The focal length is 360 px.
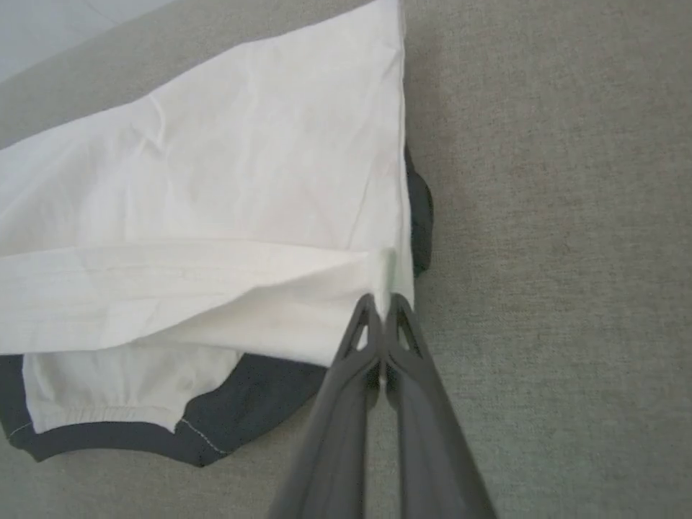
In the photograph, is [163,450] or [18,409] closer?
[163,450]

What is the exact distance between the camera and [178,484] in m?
0.182

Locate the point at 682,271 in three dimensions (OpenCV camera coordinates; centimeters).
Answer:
(12.3, 0.4, 11.5)

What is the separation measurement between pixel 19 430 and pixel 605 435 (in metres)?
0.297

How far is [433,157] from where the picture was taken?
0.549 ft

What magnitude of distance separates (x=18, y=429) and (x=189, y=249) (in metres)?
0.163

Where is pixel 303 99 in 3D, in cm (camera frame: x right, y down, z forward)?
(-2.1, -7.9, 17.7)

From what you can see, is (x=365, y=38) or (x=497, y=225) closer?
(x=497, y=225)

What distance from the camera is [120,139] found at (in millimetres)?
216

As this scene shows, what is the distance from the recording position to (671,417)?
4.25 inches

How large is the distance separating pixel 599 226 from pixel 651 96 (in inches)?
2.65

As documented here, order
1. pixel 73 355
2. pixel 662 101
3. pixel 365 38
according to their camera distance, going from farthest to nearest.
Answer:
1. pixel 73 355
2. pixel 365 38
3. pixel 662 101

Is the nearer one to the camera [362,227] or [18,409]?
[362,227]

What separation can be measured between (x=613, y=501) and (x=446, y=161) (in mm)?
147

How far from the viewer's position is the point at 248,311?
15.2 cm

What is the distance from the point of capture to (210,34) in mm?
286

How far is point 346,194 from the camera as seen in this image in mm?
151

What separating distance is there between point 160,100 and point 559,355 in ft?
0.782

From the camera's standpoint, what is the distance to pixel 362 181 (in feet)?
0.486

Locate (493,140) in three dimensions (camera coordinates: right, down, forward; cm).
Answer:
(6.9, -5.6, 15.9)

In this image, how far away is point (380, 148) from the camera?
5.87 inches

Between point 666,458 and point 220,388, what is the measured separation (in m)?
0.177

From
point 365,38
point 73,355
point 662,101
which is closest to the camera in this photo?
point 662,101
